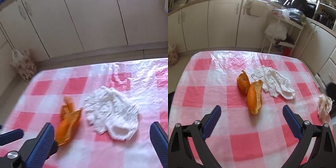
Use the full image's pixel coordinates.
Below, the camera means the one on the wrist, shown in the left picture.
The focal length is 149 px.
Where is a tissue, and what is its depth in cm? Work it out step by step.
Position in the image: (111, 116)
Edges: (98, 133), (123, 94)
Size in the image = √((123 - 98)² + (133 - 94)²) = 46 px
Actual size ≈ 8.6 cm
Distance = focal length × actual size / size in the image = 149 × 8.6 / 46 = 27.9 cm
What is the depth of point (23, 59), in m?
1.21
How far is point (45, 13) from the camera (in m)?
1.04
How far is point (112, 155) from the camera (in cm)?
21.6
